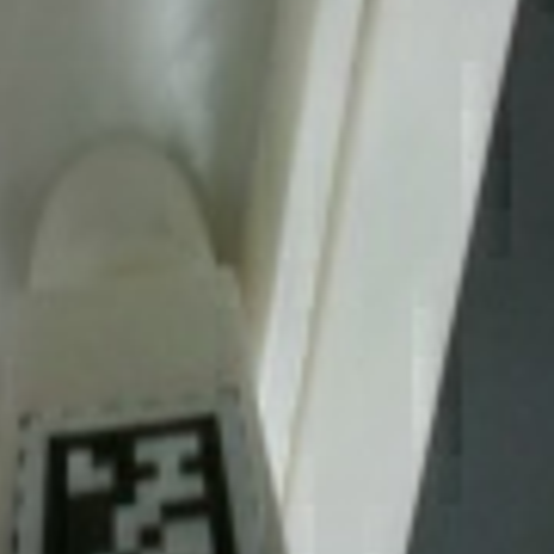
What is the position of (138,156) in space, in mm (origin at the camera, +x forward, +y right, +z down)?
(161, -23, -11)

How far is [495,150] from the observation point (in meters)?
0.183

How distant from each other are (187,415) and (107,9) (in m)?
0.059

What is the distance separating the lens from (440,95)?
5.79 inches

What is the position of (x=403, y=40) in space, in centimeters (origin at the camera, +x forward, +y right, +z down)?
(14.5, 1.9, -2.0)

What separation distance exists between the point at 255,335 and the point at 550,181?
0.212 ft

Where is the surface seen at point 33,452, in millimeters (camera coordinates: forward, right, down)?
(112, -28, 11)

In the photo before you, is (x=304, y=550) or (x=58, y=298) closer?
(x=58, y=298)

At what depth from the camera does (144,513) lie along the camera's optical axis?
0.106 metres

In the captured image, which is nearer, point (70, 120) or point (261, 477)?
point (261, 477)

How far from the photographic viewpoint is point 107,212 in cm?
14.9

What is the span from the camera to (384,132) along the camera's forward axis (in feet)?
0.482

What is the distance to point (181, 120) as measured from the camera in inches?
6.60

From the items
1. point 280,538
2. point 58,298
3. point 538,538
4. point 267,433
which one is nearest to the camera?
point 280,538

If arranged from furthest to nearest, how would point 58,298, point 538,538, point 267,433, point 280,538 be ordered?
point 538,538 > point 267,433 > point 58,298 > point 280,538

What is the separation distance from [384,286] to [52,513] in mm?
64

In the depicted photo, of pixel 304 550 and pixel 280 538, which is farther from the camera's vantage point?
pixel 304 550

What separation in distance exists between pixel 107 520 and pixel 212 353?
2.4cm

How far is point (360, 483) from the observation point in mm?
158

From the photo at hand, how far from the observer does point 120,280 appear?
0.443 ft

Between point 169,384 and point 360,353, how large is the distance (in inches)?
1.68

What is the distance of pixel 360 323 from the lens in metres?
0.153

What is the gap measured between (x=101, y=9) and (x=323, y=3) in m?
0.042
